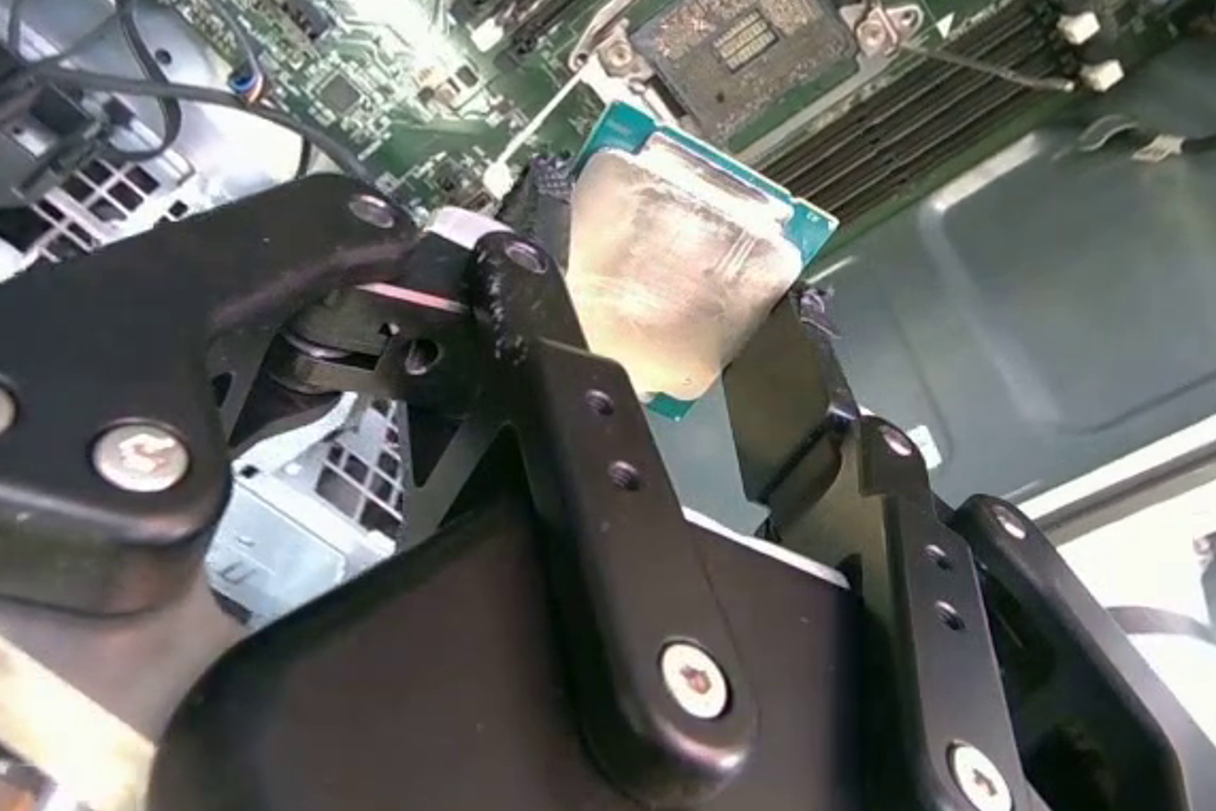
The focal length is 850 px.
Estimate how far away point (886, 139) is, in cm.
30.0
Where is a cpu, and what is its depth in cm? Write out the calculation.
Position in the image: (678, 269)
Opposite edges: (569, 202), (760, 322)
Size in the image = sqrt((760 - 569)**2 + (322 - 202)**2) = 226 px
True size ~ 4.1 cm
Distance = focal length * true size / size in the image = 850 * 4.1 / 226 = 15.4 cm
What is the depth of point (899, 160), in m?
0.30
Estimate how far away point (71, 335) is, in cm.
6.6
